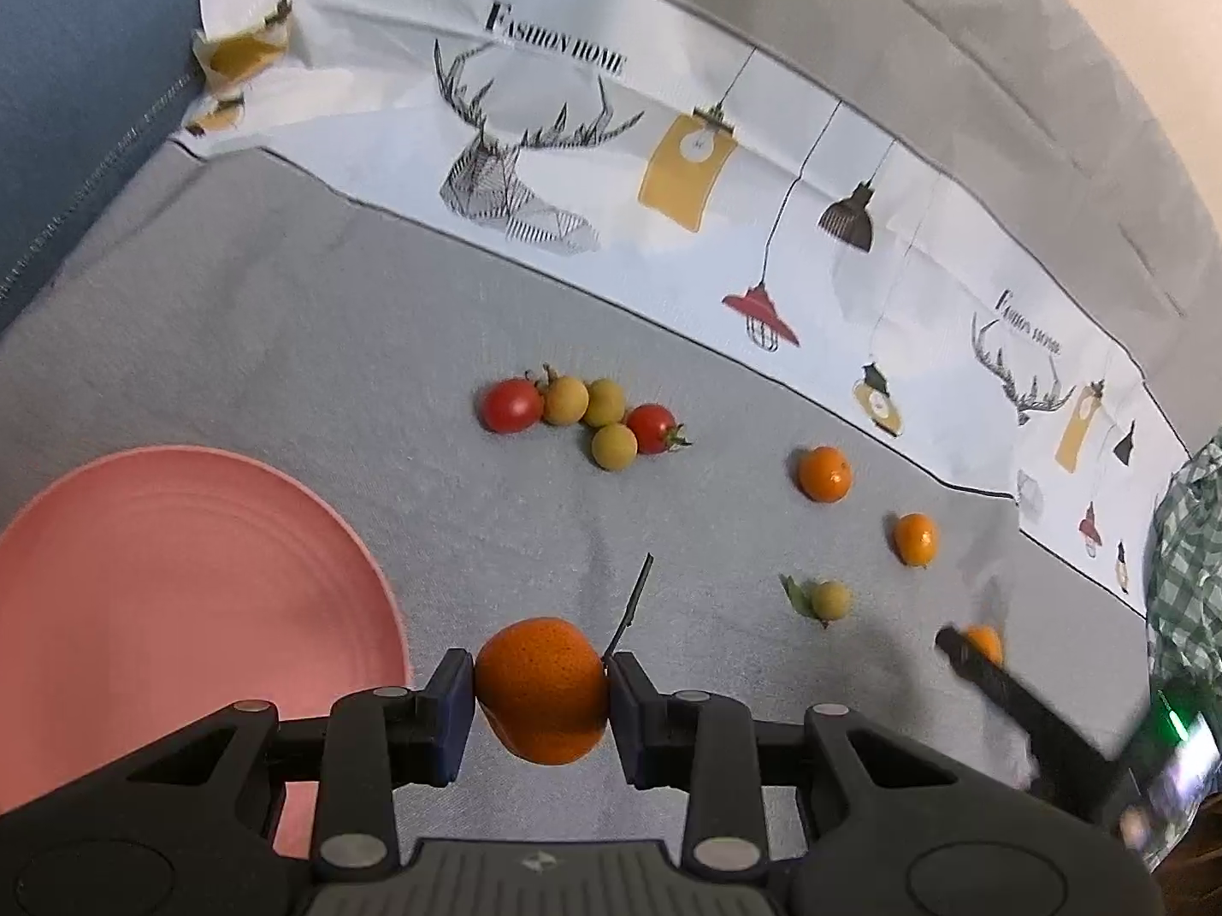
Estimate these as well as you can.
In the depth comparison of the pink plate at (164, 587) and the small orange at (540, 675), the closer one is the small orange.
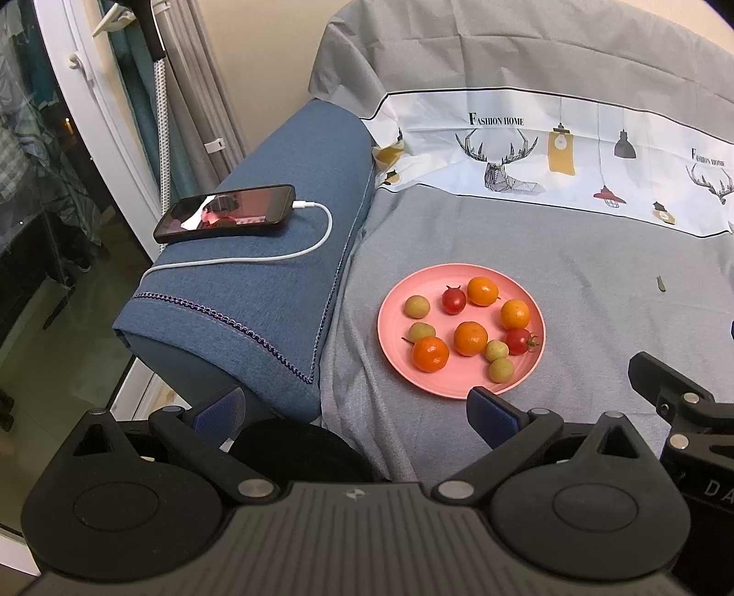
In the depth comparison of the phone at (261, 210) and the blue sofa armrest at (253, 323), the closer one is the blue sofa armrest.
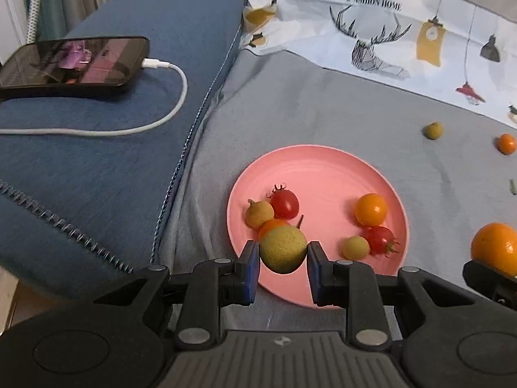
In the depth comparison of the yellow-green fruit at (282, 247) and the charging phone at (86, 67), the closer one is the yellow-green fruit.
